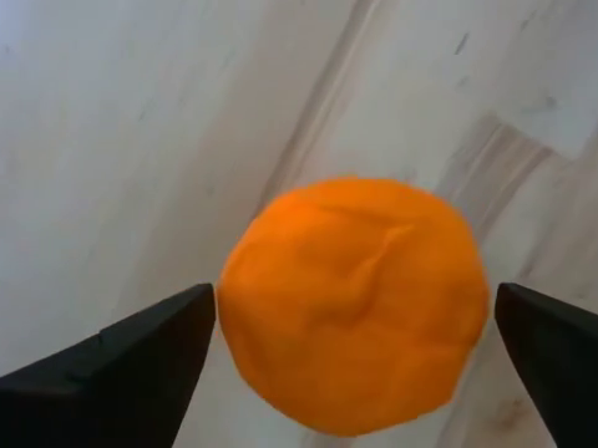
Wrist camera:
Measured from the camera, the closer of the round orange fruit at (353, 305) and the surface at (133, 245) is the round orange fruit at (353, 305).
